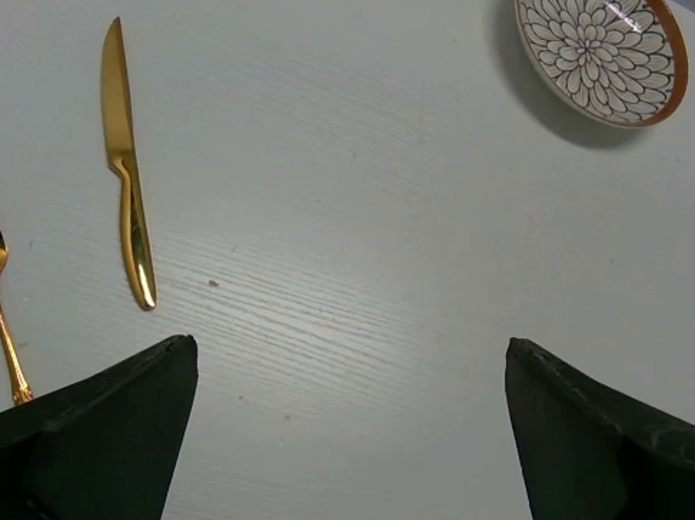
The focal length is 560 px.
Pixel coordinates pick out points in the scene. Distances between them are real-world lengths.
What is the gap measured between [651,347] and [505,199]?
18.8 cm

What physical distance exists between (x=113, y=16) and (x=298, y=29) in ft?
0.457

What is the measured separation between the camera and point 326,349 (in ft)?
1.305

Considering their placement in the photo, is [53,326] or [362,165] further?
[362,165]

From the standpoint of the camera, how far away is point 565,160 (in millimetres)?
520

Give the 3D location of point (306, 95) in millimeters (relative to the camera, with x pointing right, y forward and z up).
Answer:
(-32, 453, 131)

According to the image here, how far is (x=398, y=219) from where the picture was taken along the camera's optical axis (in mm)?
446

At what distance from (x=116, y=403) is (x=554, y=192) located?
47.0 centimetres

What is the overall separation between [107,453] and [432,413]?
334 mm

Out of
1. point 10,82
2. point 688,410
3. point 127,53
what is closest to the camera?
point 10,82

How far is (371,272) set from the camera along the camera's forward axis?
16.73 inches

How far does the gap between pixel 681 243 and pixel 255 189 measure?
41.4 cm

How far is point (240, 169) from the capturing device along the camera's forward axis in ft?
1.371

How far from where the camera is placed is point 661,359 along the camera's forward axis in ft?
1.596

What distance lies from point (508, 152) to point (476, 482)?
282mm

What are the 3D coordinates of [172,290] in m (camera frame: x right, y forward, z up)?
(-0.117, 0.378, -0.021)

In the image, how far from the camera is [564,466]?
0.100 m

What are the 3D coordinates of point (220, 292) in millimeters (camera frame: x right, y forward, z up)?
(-86, 387, -22)

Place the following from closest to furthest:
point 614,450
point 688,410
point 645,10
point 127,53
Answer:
point 614,450 → point 127,53 → point 688,410 → point 645,10

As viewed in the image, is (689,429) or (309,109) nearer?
(689,429)

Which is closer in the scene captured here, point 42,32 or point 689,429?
point 689,429

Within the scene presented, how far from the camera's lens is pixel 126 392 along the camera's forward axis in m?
0.109

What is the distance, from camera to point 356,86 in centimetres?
47.1
